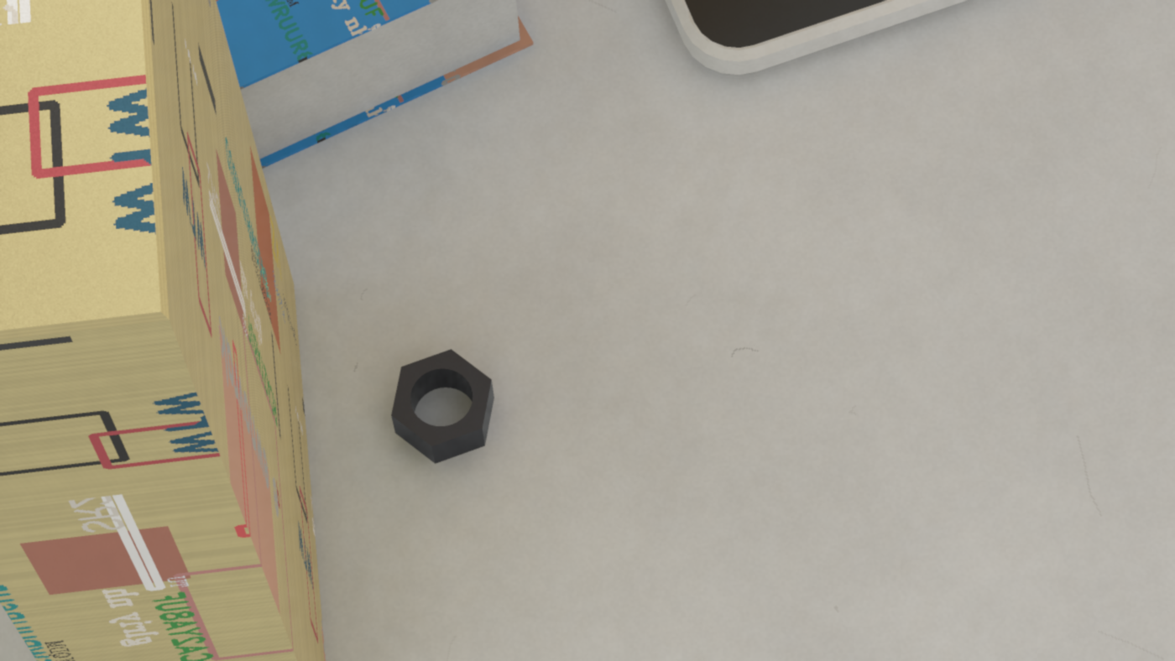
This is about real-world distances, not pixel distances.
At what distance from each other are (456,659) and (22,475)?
0.487 feet

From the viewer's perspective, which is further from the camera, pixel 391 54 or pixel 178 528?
pixel 391 54

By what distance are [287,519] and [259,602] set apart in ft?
0.13

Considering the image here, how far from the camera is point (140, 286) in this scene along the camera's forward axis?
0.34m

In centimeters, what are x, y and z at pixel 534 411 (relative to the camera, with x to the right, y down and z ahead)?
(-0.9, 1.4, 53.4)

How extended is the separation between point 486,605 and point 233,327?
0.12 m

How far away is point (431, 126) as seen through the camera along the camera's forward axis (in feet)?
1.83

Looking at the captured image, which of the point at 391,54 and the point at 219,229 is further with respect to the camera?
the point at 391,54

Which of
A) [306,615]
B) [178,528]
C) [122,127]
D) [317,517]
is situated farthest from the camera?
[317,517]

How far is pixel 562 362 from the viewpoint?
537mm

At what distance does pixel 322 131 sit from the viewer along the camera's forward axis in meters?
0.56

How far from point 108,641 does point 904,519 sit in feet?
0.49

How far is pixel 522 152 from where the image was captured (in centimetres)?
55.4

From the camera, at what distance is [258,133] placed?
546 millimetres

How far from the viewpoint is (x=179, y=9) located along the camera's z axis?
15.59 inches

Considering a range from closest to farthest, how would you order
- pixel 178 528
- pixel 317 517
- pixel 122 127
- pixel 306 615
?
1. pixel 122 127
2. pixel 178 528
3. pixel 306 615
4. pixel 317 517

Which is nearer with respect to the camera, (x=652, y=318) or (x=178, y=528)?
(x=178, y=528)

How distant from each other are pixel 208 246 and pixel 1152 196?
21.3cm

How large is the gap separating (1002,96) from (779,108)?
4.1cm

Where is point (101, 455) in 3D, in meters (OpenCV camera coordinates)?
(-0.060, 0.015, 0.377)

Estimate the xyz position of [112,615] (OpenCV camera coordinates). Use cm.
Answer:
(-6.7, 4.0, 43.1)

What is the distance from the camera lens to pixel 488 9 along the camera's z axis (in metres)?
0.55

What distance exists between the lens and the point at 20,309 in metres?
0.34
